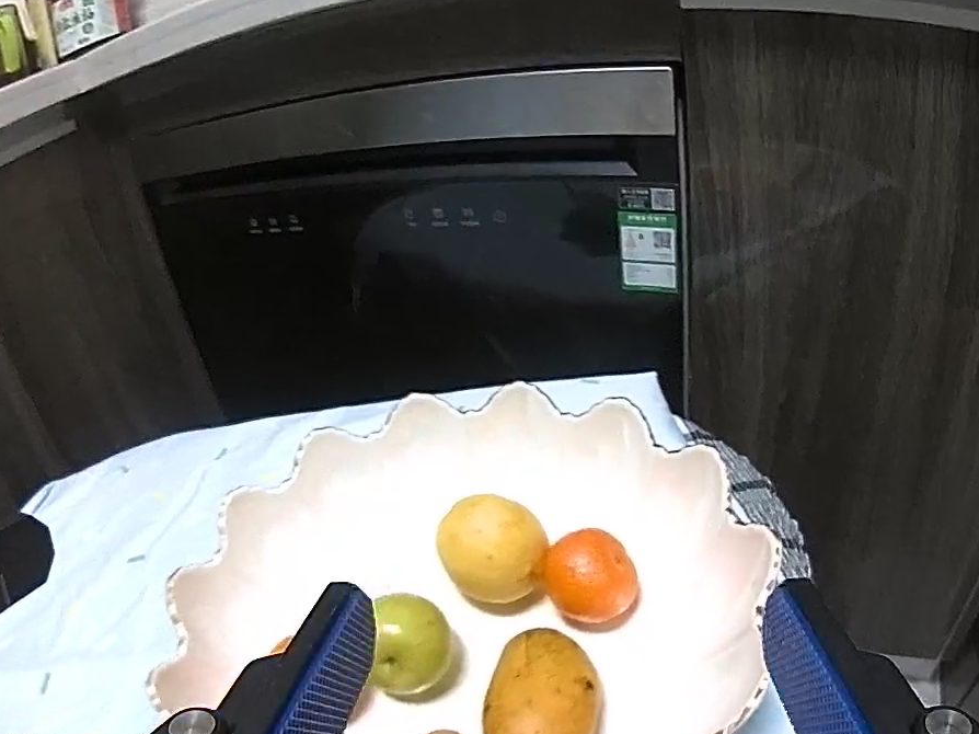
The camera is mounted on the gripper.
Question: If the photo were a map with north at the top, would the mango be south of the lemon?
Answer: yes

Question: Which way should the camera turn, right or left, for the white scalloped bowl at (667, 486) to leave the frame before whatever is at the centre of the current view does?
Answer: left

